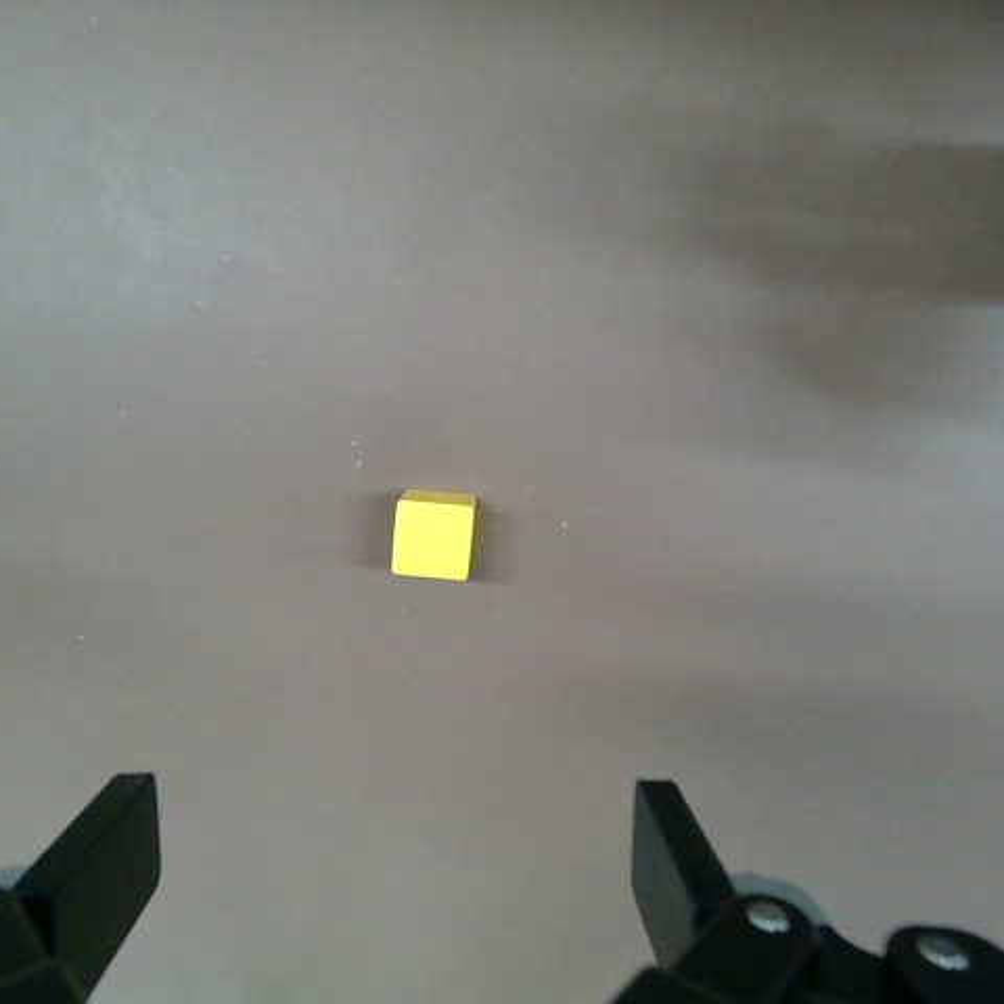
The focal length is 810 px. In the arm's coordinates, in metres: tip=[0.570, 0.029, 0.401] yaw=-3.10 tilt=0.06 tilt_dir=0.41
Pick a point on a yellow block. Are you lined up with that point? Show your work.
Yellow block: at (436, 521)
Going straight down, the gripper lands at: (468, 520)
Offset right in the image ≈ -0.021 m
Offset up in the image ≈ 0.000 m
Image right, in the arm's axes = (cos(yaw), sin(yaw)) = (cos(-3.10), sin(-3.10)) = (-0.999, -0.042)
Image up, in the arm's axes = (-sin(yaw), cos(yaw)) = (0.042, -0.999)
Move = offset right × image right + offset up × image up = -0.021 × (-0.999, -0.042) + 0.000 × (0.042, -0.999) = (0.021, 0.001) m
Goal = tip + move = (0.570, 0.029) + (0.021, 0.001) = (0.591, 0.030) m
Distance to move = √(0.021² + 0.001²) = 0.021 m
Lined up (within 0.02 m)? 0.021 ≥ 0.02, so no
